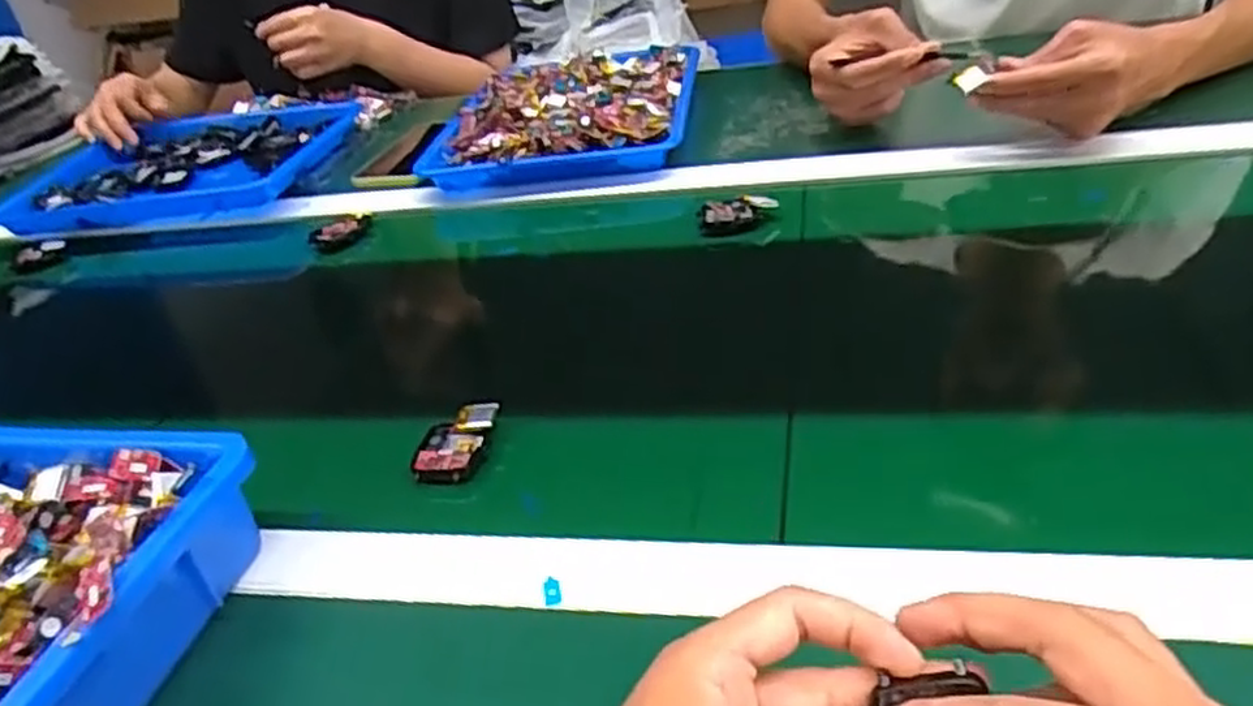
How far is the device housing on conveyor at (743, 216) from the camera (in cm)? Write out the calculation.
Endpoints: (698, 219), (779, 206)
Physical size ~ 6.3 cm
Apparent size = sqrt((779 - 698)**2 + (219 - 206)**2) = 82 px
Focal length ~ 900 px
Distance from the camera = focal length * physical size / apparent size = 900 * 6.3 / 82 = 69.1 cm
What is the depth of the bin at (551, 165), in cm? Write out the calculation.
Endpoints: (416, 160), (686, 127)
Physical size ~ 26.6 cm
Apparent size = sqrt((686 - 416)**2 + (160 - 127)**2) = 272 px
Distance from the camera = focal length * physical size / apparent size = 900 * 26.6 / 272 = 88.0 cm
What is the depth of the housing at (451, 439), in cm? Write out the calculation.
Endpoints: (476, 402), (435, 484)
Physical size ~ 5.1 cm
Apparent size = sqrt((476 - 435)**2 + (484 - 402)**2) = 92 px
Distance from the camera = focal length * physical size / apparent size = 900 * 5.1 / 92 = 49.9 cm
